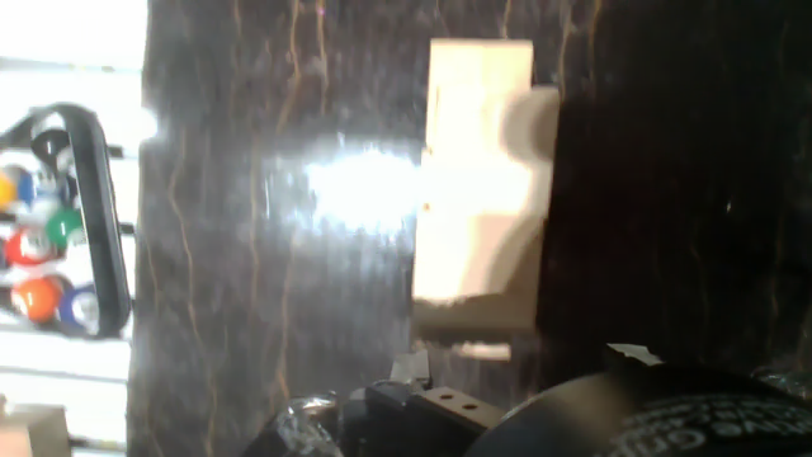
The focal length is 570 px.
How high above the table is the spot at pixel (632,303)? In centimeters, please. 0.0
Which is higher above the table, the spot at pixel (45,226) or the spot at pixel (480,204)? spot at pixel (480,204)
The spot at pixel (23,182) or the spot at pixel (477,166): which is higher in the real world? spot at pixel (477,166)
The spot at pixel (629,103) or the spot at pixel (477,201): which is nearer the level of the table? spot at pixel (629,103)
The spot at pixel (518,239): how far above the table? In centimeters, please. 9.7
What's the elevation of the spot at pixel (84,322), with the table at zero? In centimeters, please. 1.7
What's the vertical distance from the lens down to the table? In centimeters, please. 32.4
